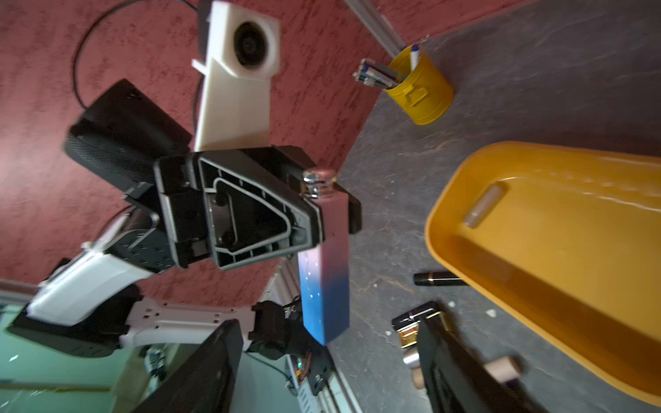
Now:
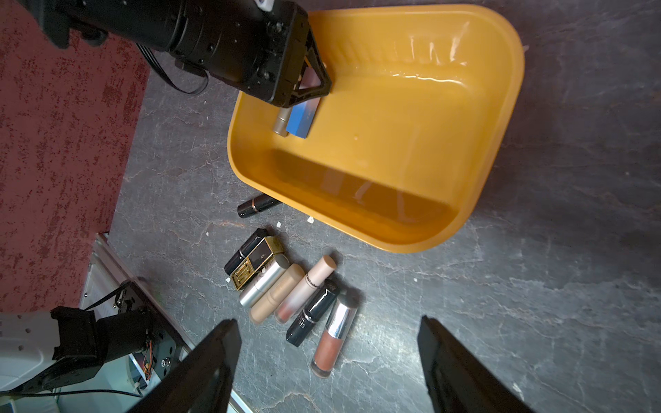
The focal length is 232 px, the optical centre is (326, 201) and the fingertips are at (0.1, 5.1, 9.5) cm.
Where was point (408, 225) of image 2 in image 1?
[641, 371]
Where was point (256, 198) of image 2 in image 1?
[434, 273]
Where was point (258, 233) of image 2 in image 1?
[430, 305]
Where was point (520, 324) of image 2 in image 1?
out of view
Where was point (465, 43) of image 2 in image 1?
out of view
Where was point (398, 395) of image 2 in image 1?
out of view
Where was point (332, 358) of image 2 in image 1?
out of view
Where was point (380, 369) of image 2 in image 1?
out of view
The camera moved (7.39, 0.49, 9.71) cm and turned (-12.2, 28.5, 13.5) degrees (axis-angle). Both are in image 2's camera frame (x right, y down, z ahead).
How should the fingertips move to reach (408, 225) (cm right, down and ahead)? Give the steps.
In image 1: (641, 371)
Lens distortion: small
Corrected for the turn = (641, 371) rotated by (12.2, -28.5, -13.5) degrees = (437, 227)
Shift in x = 437 - 408 = 29 px
Pixels from centre = 437 - 326 = 111 px
Depth = (focal length × move right - pixels from centre × move ahead) / shift = (232 × 7.39 - 111 × 9.71) / 29 = (1714.48 - 1077.81) / 29 = 636.67 / 29 = 22.0 cm
Right of the camera = (x - centre x) × depth / focal length = (408 - 326) × 22.0 / 232 = 7.8 cm
Down from the camera = (y - centre y) × depth / focal length = (225 - 201) × 22.0 / 232 = 2.3 cm
Offset = (right, down, depth) - fingertips = (7.8, 2.3, 22.0) - (0.1, 5.1, 9.5) = (7.7, -2.8, 12.5) cm
Would the fingertips close on that exact spot? no
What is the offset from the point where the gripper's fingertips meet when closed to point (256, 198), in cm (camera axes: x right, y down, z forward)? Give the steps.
In image 1: (434, 273)
Lens distortion: small
Corrected for the turn = (434, 273) rotated by (12.2, -28.5, -13.5) degrees = (317, 206)
Shift in x = 317 - 256 = 61 px
Pixels from centre = 317 - 326 = -9 px
Depth = (focal length × move right - pixels from centre × move ahead) / shift = (232 × 7.39 - (-9) × 9.71) / 61 = (1714.48 - (-87.39)) / 61 = 1801.87 / 61 = 29.5 cm
Right of the camera = (x - centre x) × depth / focal length = (256 - 326) × 29.5 / 232 = -8.9 cm
Down from the camera = (y - centre y) × depth / focal length = (198 - 201) × 29.5 / 232 = -0.4 cm
Offset = (right, down, depth) - fingertips = (-8.9, -0.4, 29.5) - (0.1, 5.1, 9.5) = (-9.0, -5.5, 20.0) cm
Would the fingertips close on that exact spot? no
